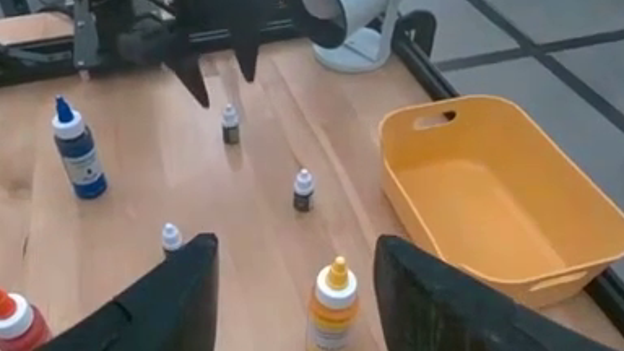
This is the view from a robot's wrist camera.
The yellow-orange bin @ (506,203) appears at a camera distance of 54.1 cm.
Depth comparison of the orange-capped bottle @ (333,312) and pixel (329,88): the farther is pixel (329,88).
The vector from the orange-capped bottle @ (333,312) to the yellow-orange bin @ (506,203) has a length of 25.7 cm.
